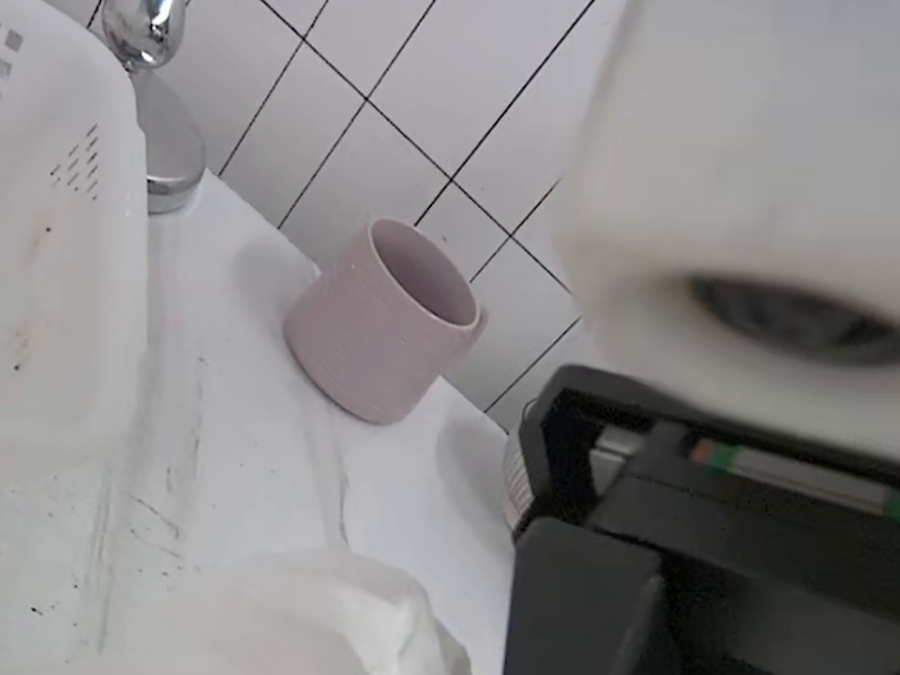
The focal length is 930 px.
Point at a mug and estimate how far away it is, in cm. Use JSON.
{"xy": [388, 318], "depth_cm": 55.9}
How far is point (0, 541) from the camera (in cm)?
38.4
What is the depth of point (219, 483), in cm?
48.7
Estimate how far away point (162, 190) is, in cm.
58.4
